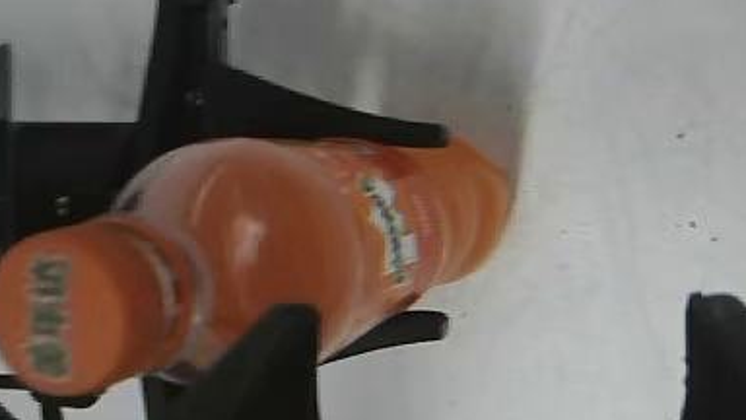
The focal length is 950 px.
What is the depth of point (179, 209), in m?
0.195
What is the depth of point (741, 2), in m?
0.363
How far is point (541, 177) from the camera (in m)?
0.386
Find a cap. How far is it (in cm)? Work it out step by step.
Position in the image: (90, 306)
Edge pixels: (69, 228), (109, 384)
Apparent span = √((109 − 69)² + (384 − 228)²) = 161 px
Actual span ≈ 2.8 cm
Distance from the camera = focal length × actual span ÷ apparent span = 950 × 2.8 ÷ 161 = 16.5 cm
